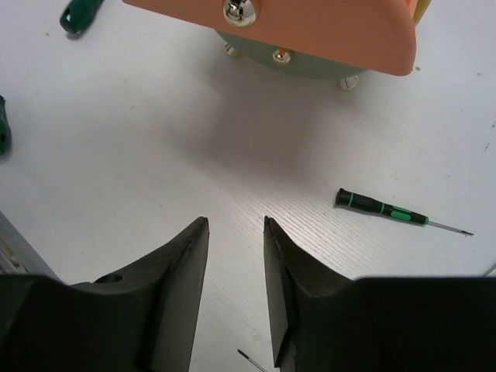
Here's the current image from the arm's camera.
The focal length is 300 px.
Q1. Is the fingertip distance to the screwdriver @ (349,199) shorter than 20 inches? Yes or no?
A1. Yes

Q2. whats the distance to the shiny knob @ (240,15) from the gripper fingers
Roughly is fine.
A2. 5 inches

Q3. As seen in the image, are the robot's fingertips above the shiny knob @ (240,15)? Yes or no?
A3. No

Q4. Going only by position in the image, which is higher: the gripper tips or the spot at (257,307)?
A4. The gripper tips

